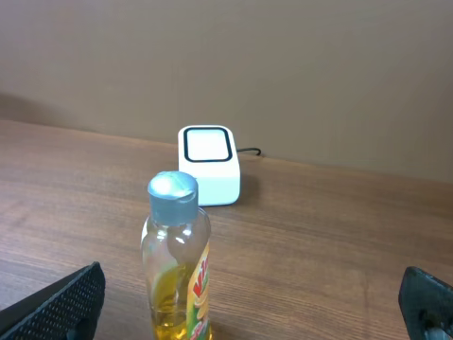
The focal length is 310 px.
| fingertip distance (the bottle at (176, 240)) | 11 centimetres |
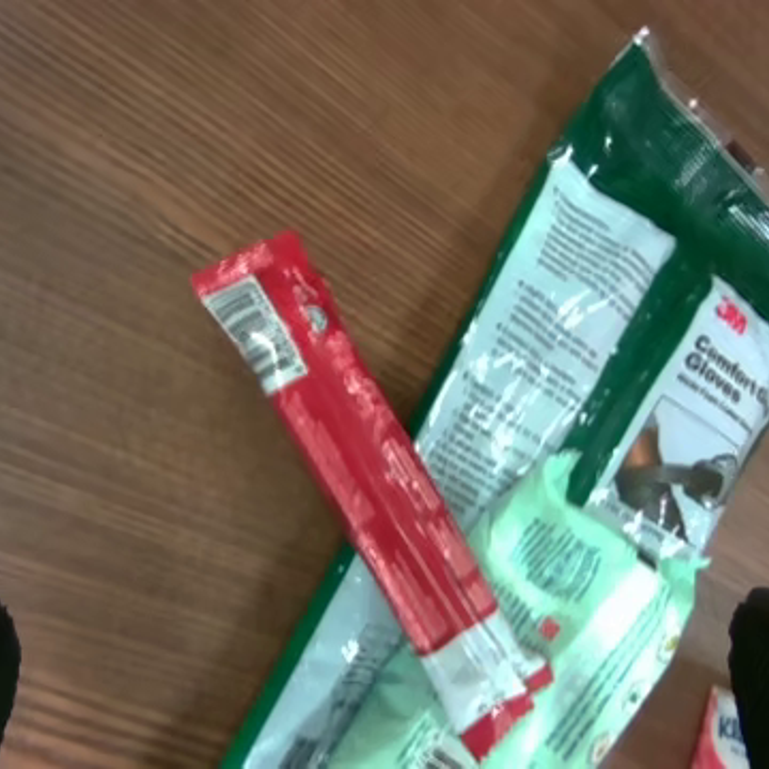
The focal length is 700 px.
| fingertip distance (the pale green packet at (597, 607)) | 13 centimetres |
